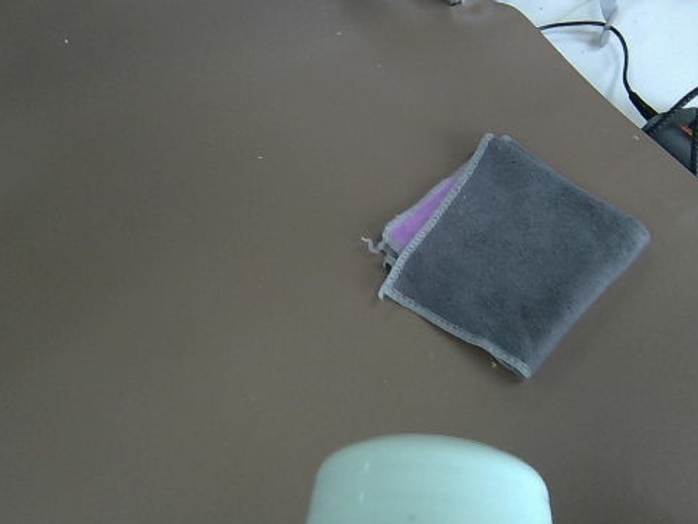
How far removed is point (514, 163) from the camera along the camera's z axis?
1.426 ft

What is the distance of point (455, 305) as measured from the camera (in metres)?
0.403

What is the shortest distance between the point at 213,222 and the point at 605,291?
0.264m

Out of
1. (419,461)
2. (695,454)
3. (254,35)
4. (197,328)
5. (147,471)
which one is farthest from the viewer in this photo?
(254,35)

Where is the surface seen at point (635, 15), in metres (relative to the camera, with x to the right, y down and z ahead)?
(0.263, -0.227, 0.615)

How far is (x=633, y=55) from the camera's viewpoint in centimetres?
59.4

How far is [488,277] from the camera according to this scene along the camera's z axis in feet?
1.334

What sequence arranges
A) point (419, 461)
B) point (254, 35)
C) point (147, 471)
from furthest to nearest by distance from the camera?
point (254, 35) → point (147, 471) → point (419, 461)

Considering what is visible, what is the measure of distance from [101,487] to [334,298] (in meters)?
0.182

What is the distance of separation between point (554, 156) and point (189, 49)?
1.012 ft

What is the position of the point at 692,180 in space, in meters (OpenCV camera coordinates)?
(0.217, -0.051, 0.418)

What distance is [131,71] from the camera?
1.825ft

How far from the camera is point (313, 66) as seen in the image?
0.523 m

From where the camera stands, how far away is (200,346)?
430mm

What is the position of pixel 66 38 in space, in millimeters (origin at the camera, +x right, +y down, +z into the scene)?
(-245, -194, 589)

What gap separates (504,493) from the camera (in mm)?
138

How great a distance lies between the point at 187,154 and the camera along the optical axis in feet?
1.658

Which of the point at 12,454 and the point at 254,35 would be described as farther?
the point at 254,35

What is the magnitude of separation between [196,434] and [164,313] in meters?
0.088

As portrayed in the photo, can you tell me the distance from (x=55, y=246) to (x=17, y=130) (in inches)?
4.99

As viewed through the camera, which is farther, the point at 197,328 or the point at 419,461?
the point at 197,328

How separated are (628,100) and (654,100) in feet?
0.069

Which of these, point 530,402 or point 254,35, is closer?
point 530,402
